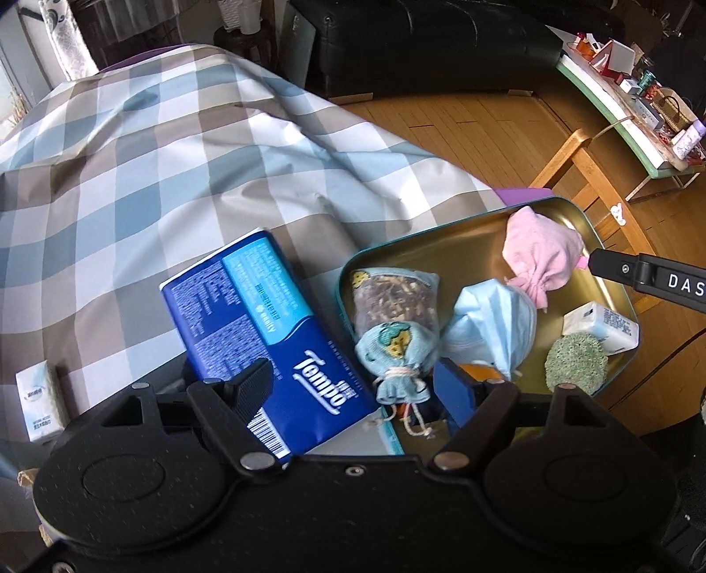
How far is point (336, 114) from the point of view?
1.462 feet

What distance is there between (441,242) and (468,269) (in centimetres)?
3.8

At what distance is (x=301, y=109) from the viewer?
453 millimetres

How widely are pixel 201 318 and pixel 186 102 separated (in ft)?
1.19

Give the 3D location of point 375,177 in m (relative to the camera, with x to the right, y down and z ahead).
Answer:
(0.023, -0.131, 0.380)

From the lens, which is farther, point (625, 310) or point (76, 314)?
point (625, 310)

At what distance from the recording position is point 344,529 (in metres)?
0.04

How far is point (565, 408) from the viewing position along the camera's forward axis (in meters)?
0.07

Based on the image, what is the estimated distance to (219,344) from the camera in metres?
0.20

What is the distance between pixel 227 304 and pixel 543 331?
288mm

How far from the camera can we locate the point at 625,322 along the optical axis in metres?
0.24

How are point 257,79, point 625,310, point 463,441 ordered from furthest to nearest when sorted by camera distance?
1. point 257,79
2. point 625,310
3. point 463,441

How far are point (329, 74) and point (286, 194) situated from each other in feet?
2.33

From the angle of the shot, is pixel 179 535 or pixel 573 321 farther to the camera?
pixel 573 321

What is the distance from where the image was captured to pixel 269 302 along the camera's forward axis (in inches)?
8.59

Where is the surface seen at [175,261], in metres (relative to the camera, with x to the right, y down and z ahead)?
(-0.174, -0.025, 0.285)

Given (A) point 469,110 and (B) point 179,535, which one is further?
(A) point 469,110

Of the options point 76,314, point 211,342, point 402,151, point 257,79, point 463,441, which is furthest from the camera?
point 257,79

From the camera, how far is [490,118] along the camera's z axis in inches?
40.30

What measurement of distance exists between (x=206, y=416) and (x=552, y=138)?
1408 millimetres

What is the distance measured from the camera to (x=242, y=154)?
33.3 cm

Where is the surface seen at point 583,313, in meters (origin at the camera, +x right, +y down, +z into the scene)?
(0.217, 0.025, 0.260)
